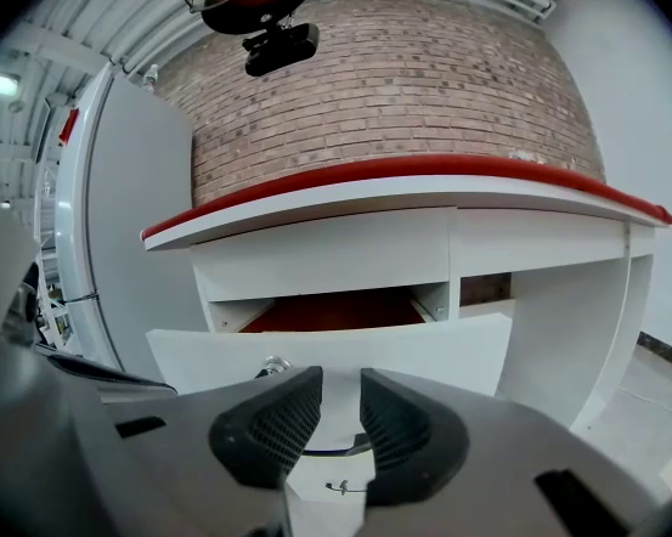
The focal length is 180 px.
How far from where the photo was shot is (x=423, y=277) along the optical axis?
185 millimetres

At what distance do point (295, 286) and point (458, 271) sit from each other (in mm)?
181

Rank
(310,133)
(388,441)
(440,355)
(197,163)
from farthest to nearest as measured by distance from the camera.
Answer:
(197,163), (310,133), (440,355), (388,441)

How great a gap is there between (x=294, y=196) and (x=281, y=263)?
0.090m

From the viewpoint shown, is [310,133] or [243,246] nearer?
[243,246]

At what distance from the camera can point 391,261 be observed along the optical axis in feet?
0.610

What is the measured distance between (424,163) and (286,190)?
100 millimetres

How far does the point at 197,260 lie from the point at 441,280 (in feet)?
0.989

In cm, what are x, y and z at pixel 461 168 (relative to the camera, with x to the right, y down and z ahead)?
(8.9, -7.3, 10.8)

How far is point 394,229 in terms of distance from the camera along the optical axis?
0.593 feet

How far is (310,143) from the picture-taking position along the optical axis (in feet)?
2.351

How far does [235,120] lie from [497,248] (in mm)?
1162

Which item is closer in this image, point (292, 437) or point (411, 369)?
point (292, 437)

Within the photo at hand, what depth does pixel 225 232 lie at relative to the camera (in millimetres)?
179

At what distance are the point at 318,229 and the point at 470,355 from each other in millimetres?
172

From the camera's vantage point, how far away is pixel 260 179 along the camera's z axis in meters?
0.766

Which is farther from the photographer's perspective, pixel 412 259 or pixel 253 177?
pixel 253 177

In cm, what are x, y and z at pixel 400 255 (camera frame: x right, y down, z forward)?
(6.6, -1.4, 18.4)

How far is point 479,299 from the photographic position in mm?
736

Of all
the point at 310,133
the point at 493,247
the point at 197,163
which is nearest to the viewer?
the point at 493,247

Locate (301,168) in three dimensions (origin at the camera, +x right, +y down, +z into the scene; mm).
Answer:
(-145, -432, 737)

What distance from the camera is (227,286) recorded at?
0.212 m

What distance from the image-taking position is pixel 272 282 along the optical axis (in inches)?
8.01
